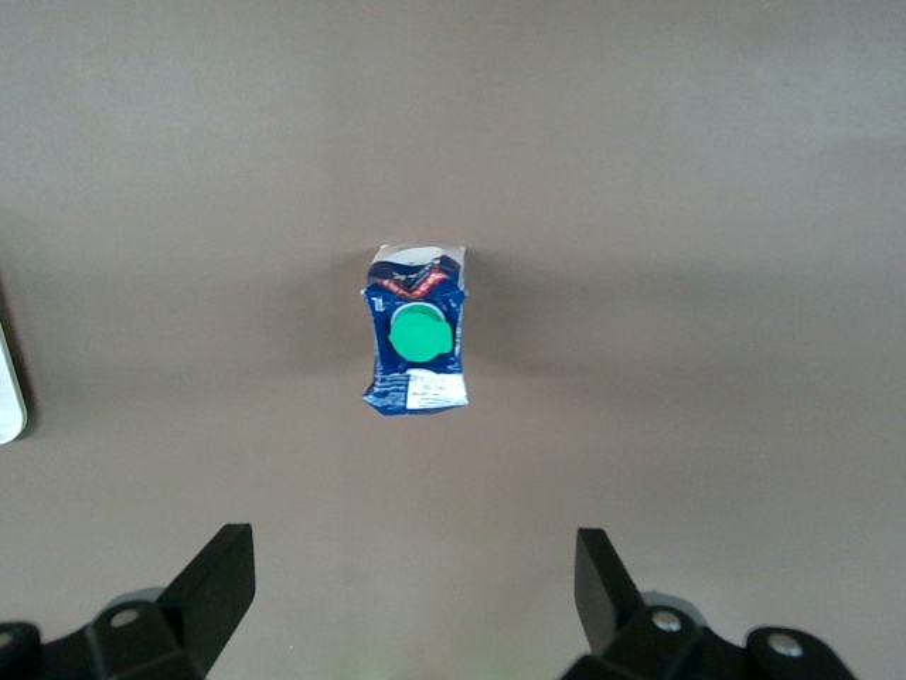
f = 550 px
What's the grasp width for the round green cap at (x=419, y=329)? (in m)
0.034

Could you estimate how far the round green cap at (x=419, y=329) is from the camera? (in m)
0.305

